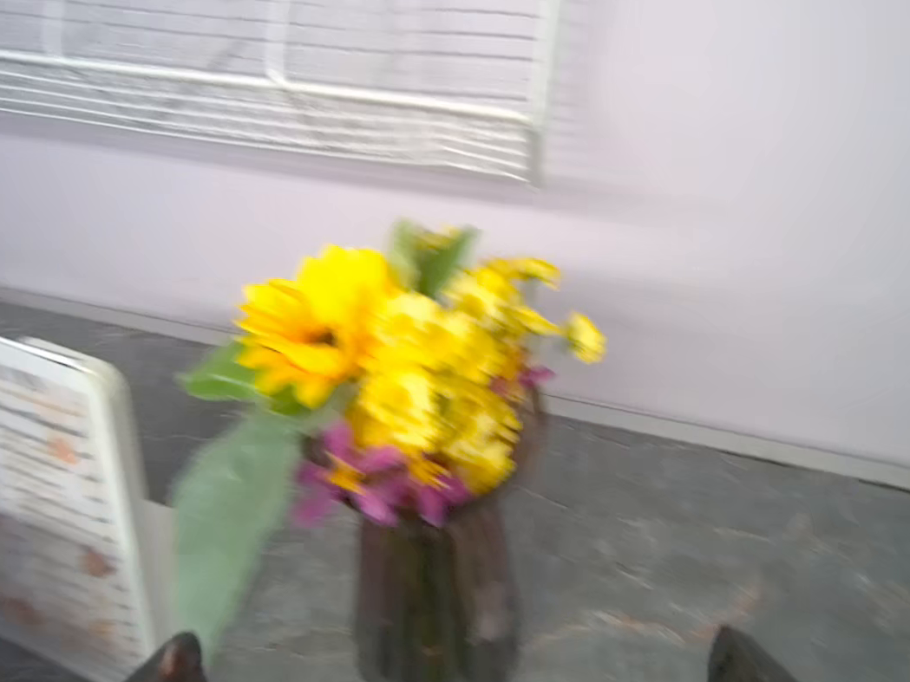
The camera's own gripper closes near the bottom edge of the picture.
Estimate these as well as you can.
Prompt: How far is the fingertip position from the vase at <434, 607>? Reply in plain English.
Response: Distance from the claw tips to the vase at <434, 607> is estimated at 19.6 cm.

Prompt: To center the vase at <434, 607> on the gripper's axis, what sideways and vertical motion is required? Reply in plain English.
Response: The alignment correction needed for the vase at <434, 607> in the end effector's frame is 1.1 cm to the left and 14.3 cm down.

